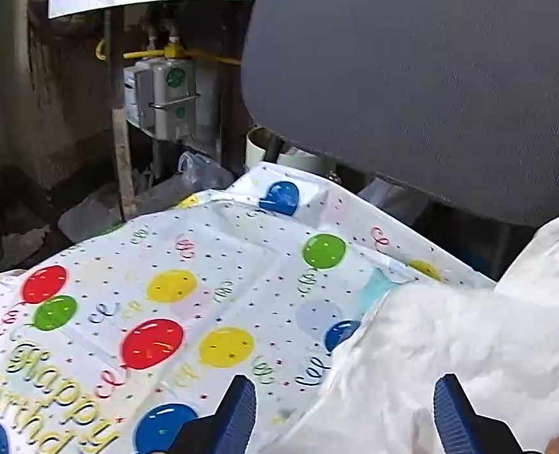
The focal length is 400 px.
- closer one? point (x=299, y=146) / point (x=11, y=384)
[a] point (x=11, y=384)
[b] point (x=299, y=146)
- [a]
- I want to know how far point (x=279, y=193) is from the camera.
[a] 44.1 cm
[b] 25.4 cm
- [a]
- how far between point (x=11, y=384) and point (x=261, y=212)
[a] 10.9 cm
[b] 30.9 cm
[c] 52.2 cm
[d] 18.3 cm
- [b]
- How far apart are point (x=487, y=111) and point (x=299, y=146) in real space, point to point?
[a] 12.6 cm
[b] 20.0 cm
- [b]
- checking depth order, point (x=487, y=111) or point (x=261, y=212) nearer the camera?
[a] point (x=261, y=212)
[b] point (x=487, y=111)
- [b]
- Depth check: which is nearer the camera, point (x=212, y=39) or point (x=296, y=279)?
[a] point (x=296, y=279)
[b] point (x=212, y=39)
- [a]
